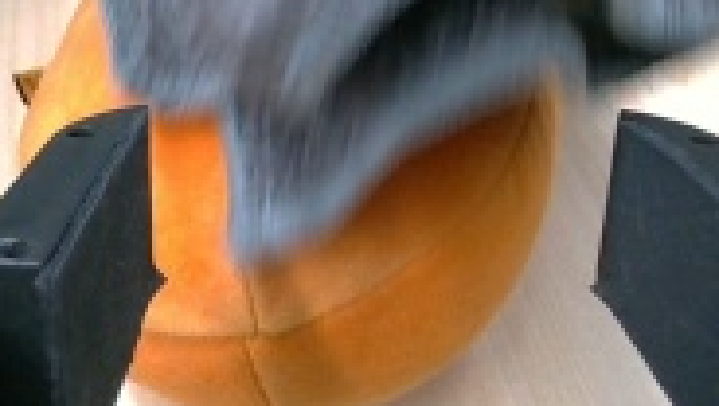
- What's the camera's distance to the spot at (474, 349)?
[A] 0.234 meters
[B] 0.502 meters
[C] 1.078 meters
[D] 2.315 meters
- A
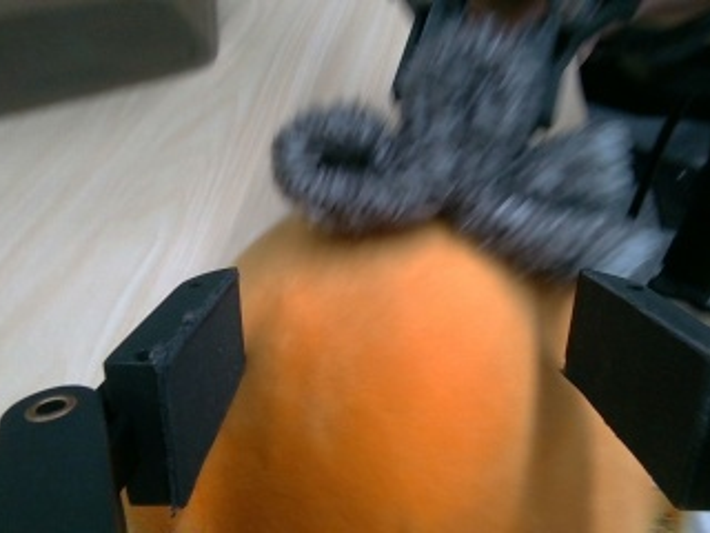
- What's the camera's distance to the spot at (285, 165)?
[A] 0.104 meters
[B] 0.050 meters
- A
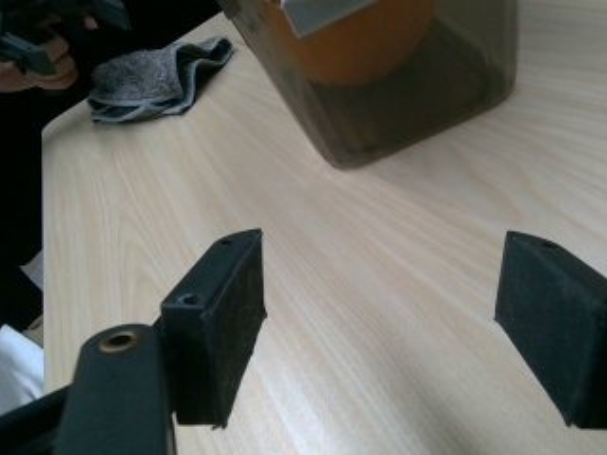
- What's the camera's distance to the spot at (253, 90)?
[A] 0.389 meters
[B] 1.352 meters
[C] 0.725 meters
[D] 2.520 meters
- A
